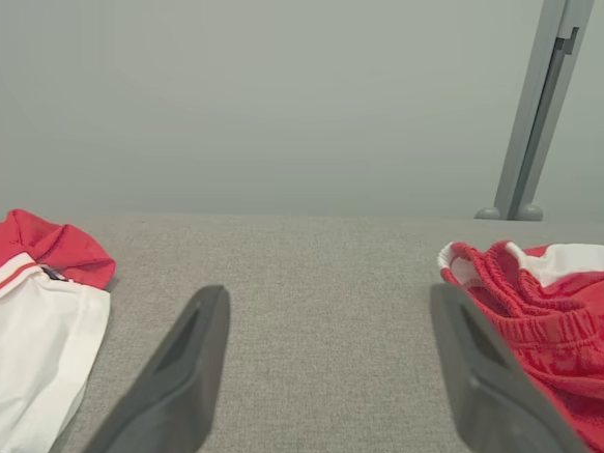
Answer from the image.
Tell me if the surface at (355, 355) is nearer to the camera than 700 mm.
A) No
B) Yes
B)
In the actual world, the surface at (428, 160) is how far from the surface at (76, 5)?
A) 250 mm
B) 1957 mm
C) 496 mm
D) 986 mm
C)
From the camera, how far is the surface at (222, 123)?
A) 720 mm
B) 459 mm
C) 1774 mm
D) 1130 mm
A)
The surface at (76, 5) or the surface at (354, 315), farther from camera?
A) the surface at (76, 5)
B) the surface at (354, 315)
A)
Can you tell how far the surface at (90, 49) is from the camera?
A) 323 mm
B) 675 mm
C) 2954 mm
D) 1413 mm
B)
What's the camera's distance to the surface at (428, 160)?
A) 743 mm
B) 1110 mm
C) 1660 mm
A)
